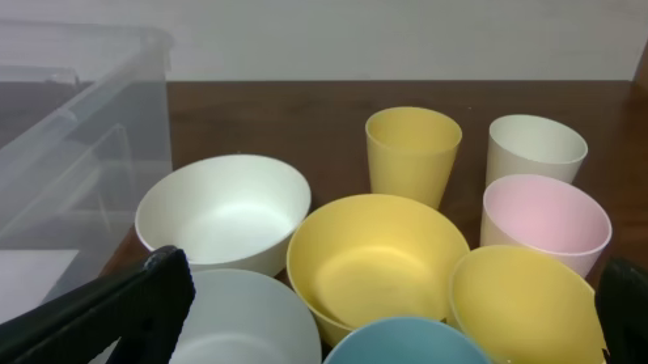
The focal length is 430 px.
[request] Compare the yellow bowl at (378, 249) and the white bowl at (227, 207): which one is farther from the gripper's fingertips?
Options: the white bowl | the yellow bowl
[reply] the white bowl
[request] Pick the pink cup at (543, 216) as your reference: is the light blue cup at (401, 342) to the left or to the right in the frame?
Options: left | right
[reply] left
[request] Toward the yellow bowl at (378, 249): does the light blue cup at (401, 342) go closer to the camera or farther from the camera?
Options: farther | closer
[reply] farther
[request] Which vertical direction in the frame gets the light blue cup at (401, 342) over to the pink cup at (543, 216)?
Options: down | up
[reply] up
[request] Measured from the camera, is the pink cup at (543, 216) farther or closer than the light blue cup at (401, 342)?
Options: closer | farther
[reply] farther
